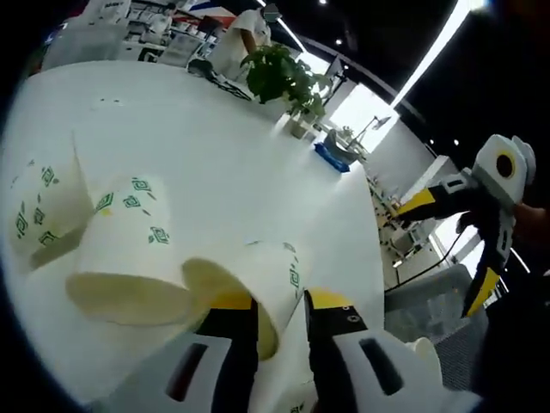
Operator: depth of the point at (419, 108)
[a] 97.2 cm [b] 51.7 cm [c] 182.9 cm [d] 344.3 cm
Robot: [d]
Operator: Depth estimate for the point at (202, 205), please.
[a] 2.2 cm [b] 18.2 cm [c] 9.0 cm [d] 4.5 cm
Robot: [b]
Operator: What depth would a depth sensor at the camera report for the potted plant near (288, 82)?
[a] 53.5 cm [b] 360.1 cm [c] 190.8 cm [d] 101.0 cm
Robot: [a]
